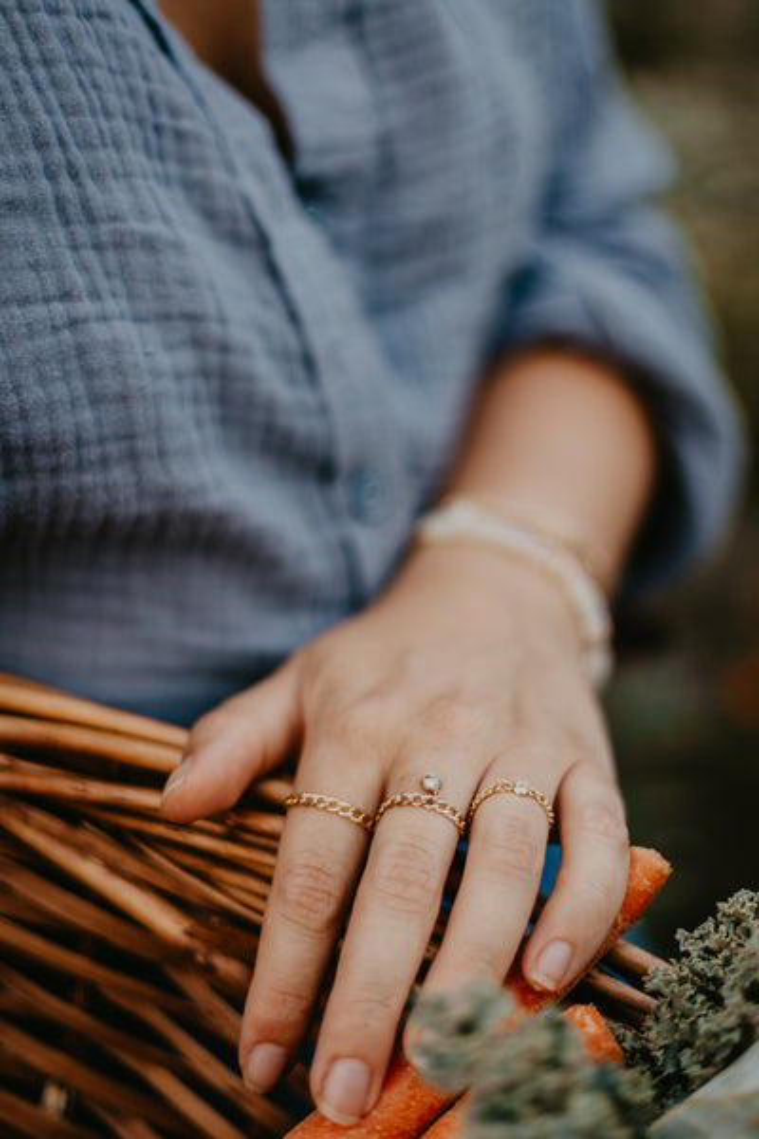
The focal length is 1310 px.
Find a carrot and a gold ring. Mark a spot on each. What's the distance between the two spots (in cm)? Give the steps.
Carrot: at (425, 1098), depth ≈ 28.1 cm
Gold ring: at (513, 790), depth ≈ 30.7 cm
Gap across the image ≈ 6.5 cm
Depth gap = 30.7 − 28.1 = 2.6 cm
Total distance = √(gap across the image² + depth gap²) = √(6.5² + 2.6²) = 7.0 cm
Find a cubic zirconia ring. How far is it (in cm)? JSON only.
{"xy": [424, 802], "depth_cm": 30.2}
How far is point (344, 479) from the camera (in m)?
0.411
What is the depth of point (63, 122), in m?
0.314
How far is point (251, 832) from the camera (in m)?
0.318
